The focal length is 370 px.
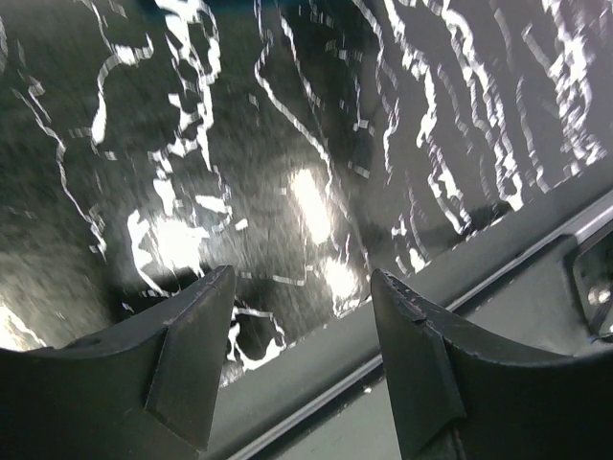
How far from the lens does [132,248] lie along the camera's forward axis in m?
0.152

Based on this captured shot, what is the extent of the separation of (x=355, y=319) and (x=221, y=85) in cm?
14.4

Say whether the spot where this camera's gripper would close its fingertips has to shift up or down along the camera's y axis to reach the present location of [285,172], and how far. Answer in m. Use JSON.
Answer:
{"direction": "up", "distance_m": 0.050}

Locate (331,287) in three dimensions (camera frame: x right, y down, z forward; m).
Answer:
(0.012, 0.028, 0.194)

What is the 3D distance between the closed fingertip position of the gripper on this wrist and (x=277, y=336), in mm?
44

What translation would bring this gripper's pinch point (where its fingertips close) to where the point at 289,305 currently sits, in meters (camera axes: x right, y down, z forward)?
(-0.007, 0.016, 0.033)

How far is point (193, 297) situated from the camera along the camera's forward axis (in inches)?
4.27

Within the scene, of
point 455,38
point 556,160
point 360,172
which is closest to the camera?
point 360,172

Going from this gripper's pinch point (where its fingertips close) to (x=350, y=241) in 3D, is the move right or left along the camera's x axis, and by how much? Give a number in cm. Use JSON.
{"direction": "right", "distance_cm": 2.4}

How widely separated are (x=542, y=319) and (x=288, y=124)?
0.230 m

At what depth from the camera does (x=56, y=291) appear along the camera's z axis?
0.139m

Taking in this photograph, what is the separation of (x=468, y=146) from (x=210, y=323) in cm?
21.0

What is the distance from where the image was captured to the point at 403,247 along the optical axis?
21.8 centimetres

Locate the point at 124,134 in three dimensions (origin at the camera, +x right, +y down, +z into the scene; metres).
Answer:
(-0.076, -0.041, 0.153)

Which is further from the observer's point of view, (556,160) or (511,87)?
(556,160)

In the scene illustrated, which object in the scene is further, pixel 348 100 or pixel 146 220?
pixel 348 100

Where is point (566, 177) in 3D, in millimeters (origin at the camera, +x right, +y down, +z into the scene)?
(210, -45, 300)

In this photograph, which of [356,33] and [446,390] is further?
[356,33]

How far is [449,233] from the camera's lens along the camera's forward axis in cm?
23.5

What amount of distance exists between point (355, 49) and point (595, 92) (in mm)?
257

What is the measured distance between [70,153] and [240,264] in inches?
3.21

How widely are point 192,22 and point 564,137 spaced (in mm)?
295

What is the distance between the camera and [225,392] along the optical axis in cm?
17.7

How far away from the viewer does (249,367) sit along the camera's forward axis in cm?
17.2

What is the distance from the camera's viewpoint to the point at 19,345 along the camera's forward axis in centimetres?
13.3

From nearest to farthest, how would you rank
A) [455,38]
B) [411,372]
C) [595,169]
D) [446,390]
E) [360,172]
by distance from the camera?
1. [446,390]
2. [411,372]
3. [360,172]
4. [455,38]
5. [595,169]

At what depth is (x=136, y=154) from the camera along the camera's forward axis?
0.155 metres
